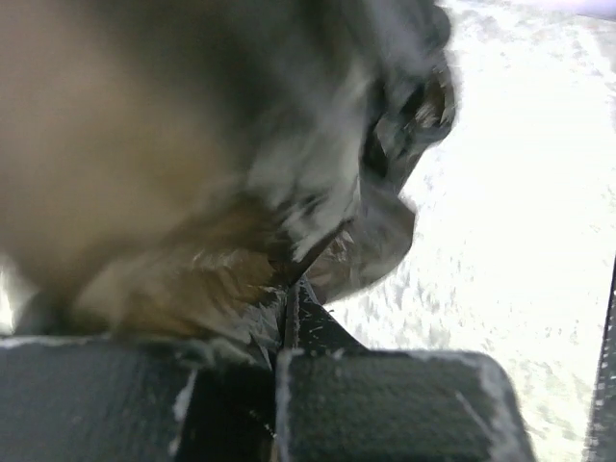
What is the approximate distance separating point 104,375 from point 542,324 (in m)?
0.479

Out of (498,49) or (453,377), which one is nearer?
(453,377)

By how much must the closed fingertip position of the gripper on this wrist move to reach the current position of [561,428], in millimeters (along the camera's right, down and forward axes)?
(263, 179, 227)

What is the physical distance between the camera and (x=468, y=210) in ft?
1.526

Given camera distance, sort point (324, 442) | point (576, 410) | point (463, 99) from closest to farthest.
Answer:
point (324, 442) < point (576, 410) < point (463, 99)

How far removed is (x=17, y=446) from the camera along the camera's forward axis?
2.9cm

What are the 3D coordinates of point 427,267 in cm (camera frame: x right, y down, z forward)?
(14.3, 4.0, 44.4)

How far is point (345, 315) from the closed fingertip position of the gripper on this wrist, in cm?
29.5

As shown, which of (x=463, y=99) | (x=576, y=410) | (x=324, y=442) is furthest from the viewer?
(x=463, y=99)

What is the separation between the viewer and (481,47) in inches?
21.89

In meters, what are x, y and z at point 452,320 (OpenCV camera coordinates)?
(0.164, 0.098, 0.420)

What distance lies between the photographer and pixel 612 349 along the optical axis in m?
0.397

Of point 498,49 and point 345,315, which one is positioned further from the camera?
point 498,49

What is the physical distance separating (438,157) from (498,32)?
24.6 centimetres

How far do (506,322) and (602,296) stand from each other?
0.113 meters

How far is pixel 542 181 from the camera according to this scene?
472 mm

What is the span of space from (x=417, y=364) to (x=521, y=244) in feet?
1.574

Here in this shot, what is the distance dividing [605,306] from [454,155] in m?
0.243

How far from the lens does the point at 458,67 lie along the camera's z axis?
1.789ft

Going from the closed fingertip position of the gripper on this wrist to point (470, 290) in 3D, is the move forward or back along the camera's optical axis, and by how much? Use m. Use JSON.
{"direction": "forward", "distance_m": 0.281}

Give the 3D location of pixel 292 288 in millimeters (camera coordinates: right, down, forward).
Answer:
(-5, 18, 121)

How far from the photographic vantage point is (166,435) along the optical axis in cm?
3.0

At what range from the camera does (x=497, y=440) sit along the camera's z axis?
2.9cm

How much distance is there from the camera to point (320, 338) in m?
0.082

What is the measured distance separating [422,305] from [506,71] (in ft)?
1.208

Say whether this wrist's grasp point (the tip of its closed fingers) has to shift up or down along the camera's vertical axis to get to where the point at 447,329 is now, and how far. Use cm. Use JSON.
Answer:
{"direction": "down", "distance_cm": 8.9}
